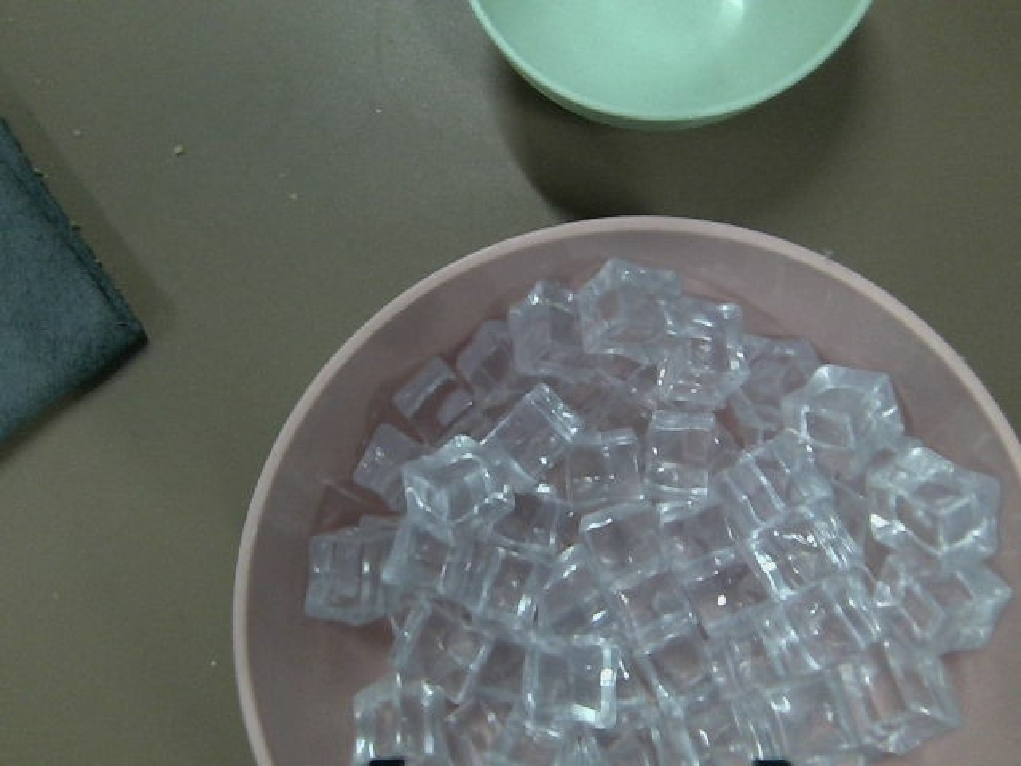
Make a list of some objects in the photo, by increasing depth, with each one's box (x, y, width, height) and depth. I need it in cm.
1. clear plastic ice cube: [866, 447, 134, 121], 19.1 cm
2. clear plastic ice cube: [839, 640, 121, 115], 19.9 cm
3. pink bowl: [233, 217, 788, 549], 20.0 cm
4. clear plastic ice cube: [782, 364, 121, 115], 20.2 cm
5. clear plastic ice cube: [576, 259, 105, 103], 20.3 cm
6. clear plastic ice cube: [507, 281, 78, 99], 21.1 cm
7. clear plastic ice cube: [657, 297, 91, 112], 21.1 cm
8. clear plastic ice cube: [402, 436, 112, 99], 21.2 cm
9. clear plastic ice cube: [305, 519, 91, 107], 21.6 cm
10. clear plastic ice cube: [353, 675, 97, 91], 21.7 cm
11. clear plastic ice cube: [482, 383, 100, 105], 21.9 cm
12. clear plastic ice cube: [523, 637, 96, 92], 22.0 cm
13. clear plastic ice cube: [391, 600, 100, 104], 22.0 cm
14. clear plastic ice cube: [645, 410, 92, 89], 22.2 cm
15. clear plastic ice cube: [565, 428, 78, 79], 22.3 cm
16. clear plastic ice cube: [579, 501, 85, 85], 22.3 cm
17. clear plastic ice cube: [392, 357, 82, 87], 22.4 cm
18. clear plastic ice cube: [353, 423, 71, 89], 22.6 cm
19. light green bowl: [471, 0, 400, 128], 27.2 cm
20. dark green cloth: [0, 120, 145, 320], 28.0 cm

